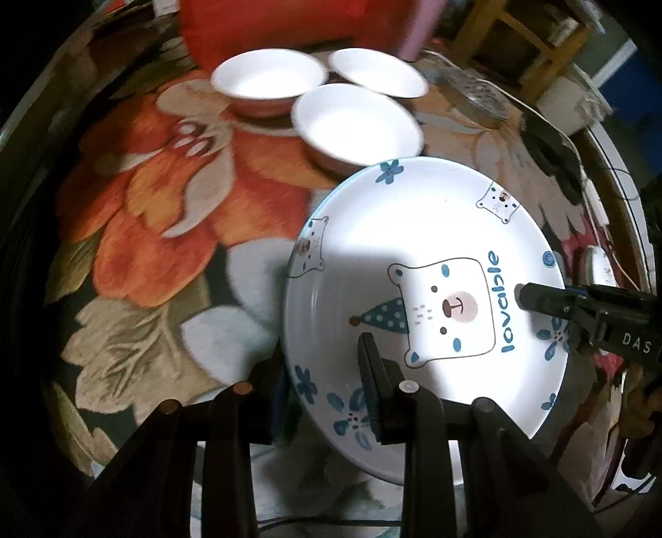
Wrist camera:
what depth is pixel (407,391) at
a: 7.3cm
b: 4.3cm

a

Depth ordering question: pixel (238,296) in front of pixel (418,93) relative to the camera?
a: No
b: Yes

b

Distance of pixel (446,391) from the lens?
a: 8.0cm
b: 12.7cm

b

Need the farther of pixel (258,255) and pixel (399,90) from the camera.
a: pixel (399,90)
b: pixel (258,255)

a

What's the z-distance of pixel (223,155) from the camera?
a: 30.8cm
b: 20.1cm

b

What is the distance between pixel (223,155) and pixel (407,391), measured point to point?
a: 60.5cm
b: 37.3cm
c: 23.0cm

c

